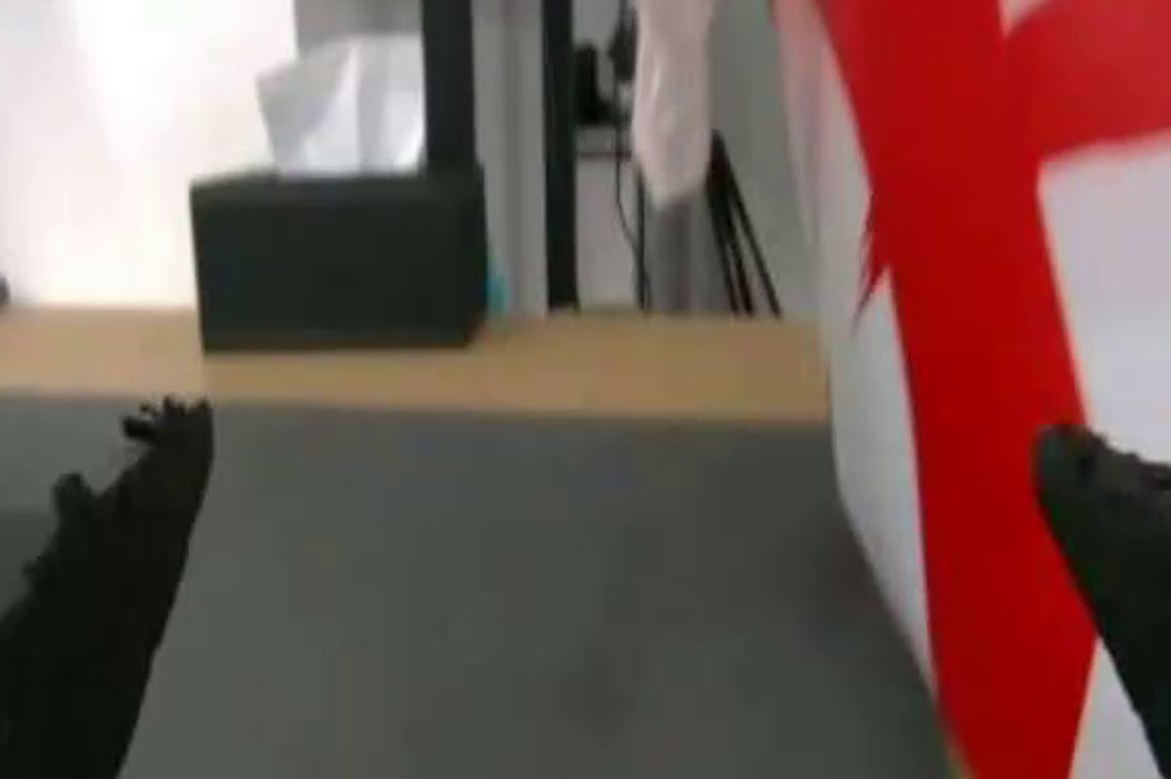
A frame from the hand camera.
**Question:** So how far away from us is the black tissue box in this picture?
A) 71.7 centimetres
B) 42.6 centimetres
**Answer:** A) 71.7 centimetres

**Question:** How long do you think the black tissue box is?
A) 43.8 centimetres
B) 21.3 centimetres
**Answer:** B) 21.3 centimetres

